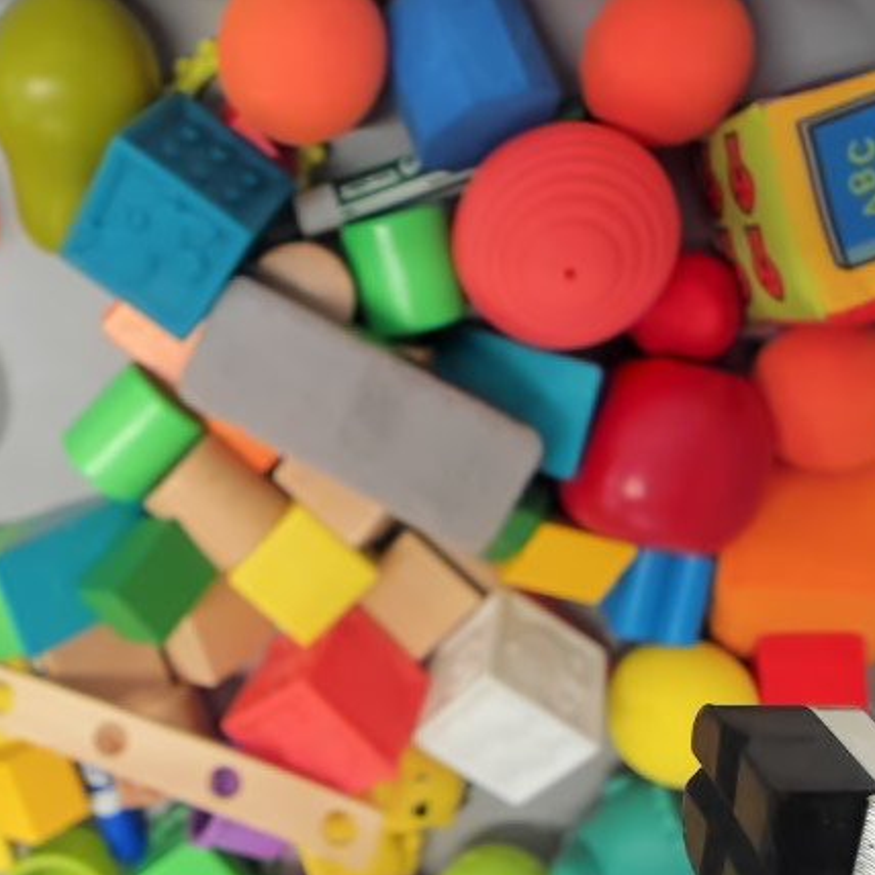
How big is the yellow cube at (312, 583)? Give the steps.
Actual size ≈ 4.4 cm
Opposite edges: (263, 539), (343, 612)
Size in the image = √((343 − 263)² + (612 − 539)²) = 108 px
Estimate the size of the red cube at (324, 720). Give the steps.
Actual size ≈ 6.8 cm
Opposite edges: (292, 770), (384, 632)
Size in the image = √((384 − 292)² + (770 − 632)²) = 166 px
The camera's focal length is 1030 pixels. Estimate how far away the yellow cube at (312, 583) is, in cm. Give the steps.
Depth = focal length × actual size / size in the image = 1030 × 4.4 / 108 = 42.0 cm
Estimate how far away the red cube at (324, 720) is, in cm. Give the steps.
Depth = focal length × actual size / size in the image = 1030 × 6.8 / 166 = 42.2 cm
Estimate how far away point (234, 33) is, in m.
0.35
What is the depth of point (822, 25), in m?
0.40
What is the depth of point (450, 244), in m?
0.40
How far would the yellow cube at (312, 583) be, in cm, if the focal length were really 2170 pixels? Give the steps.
Depth = focal length × actual size / size in the image = 2170 × 4.4 / 108 = 88.4 cm
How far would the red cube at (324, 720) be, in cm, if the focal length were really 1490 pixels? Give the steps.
Depth = focal length × actual size / size in the image = 1490 × 6.8 / 166 = 61.0 cm
